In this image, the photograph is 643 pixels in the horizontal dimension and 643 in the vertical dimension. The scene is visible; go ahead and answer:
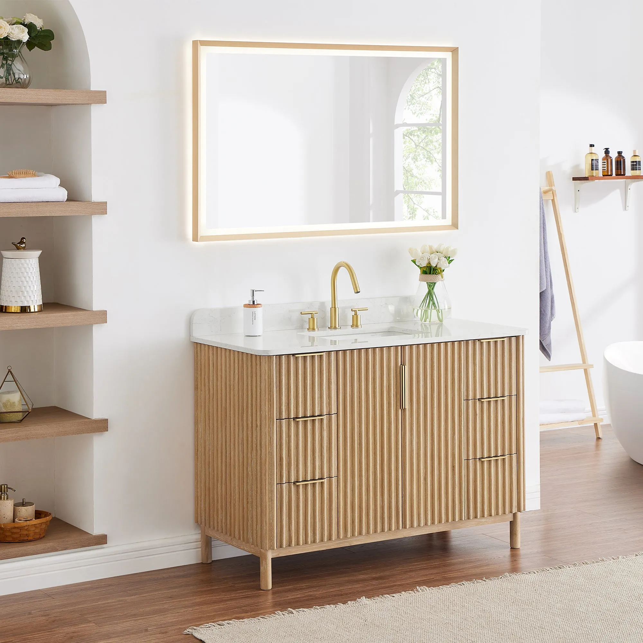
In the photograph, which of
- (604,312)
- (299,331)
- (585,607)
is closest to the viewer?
(585,607)

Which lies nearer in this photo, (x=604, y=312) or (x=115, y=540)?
(x=115, y=540)

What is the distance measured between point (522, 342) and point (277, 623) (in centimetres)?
137

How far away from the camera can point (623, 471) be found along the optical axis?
4949 mm

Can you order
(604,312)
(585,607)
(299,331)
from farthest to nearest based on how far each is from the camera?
1. (604,312)
2. (299,331)
3. (585,607)

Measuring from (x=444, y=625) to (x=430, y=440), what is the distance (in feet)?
2.40

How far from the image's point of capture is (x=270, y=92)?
3.71 m

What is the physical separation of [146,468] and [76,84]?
54.4 inches

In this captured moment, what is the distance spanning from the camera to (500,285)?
4.25 metres

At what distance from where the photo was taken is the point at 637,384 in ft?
16.0

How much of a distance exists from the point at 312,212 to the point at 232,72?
603mm

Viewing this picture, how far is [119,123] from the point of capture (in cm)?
346

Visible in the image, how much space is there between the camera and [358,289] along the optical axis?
367 cm

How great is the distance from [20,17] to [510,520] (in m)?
2.56

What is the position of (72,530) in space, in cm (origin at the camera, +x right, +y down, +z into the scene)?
(-90, 75, 361)

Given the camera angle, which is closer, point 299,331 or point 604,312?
point 299,331

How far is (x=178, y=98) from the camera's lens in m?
3.55

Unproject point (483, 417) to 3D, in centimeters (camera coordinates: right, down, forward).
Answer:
(59, 35, 365)

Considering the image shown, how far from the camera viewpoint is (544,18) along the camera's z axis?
222 inches

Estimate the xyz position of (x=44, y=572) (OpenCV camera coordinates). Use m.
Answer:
(-0.94, 0.86, 3.42)

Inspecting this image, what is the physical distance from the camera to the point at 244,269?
146 inches

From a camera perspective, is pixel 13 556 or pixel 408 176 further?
pixel 408 176

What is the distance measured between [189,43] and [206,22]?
10 centimetres
